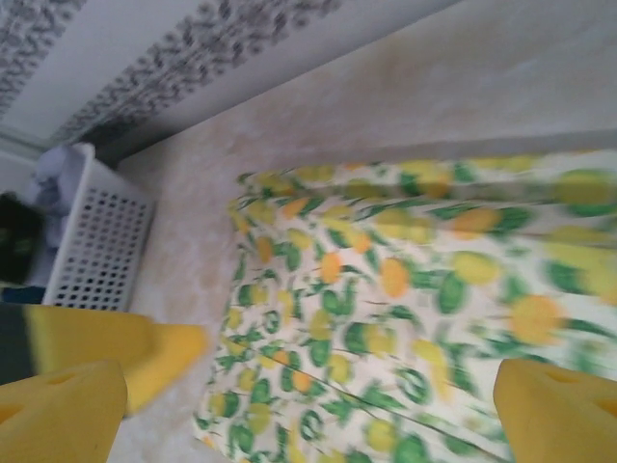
<question>Find the depth of pixel (347, 246). I need it in m.</question>
<answer>0.252 m</answer>
<question>what depth is pixel (247, 367) at
I need it in m.</question>
<answer>0.318 m</answer>
<question>Measure the straight-line distance from pixel (420, 178) to pixel (247, 367). I need it in m.</question>
<answer>0.207 m</answer>
<question>does the camera sit more than 0.2 m from pixel (284, 248)
Answer yes or no.</question>
<answer>Yes</answer>
<question>In this picture, how far from the camera is pixel (557, 147)? I need it in m.</question>
<answer>0.205 m</answer>
<question>Of the two, pixel (67, 274) and pixel (420, 178), which is closest to the camera?</question>
<answer>Pixel (420, 178)</answer>
<question>What's the camera's distance to pixel (147, 72)? I need it in m.</question>
<answer>0.420 m</answer>
